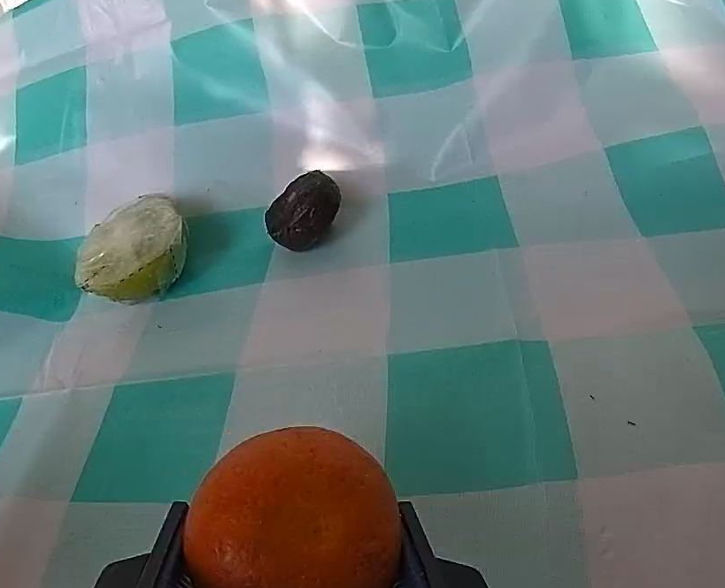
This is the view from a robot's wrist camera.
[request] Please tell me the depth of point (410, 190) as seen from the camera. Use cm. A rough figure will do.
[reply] 27
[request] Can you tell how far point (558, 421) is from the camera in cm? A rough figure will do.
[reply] 15
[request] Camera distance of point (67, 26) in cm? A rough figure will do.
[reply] 28
